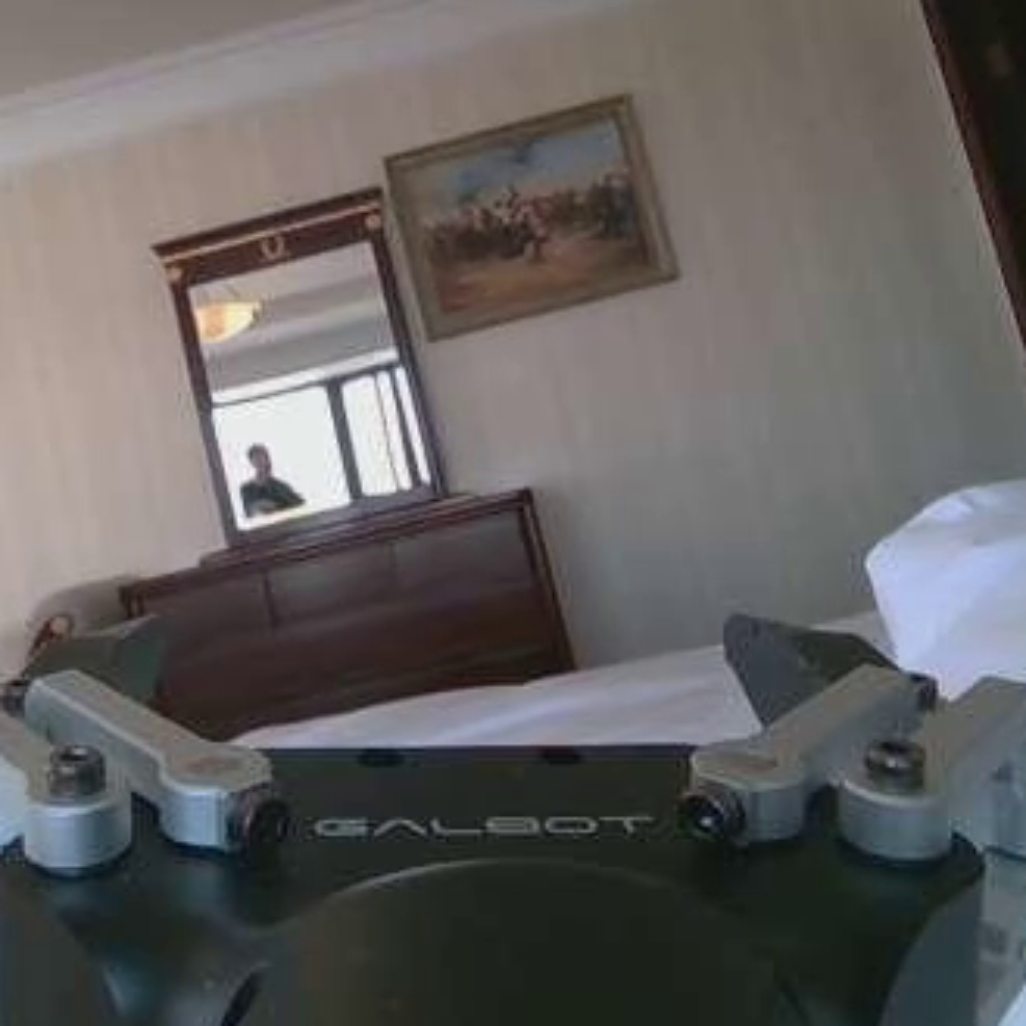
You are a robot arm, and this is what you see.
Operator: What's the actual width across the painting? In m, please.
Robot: 0.80 m
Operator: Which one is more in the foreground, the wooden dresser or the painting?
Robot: the wooden dresser
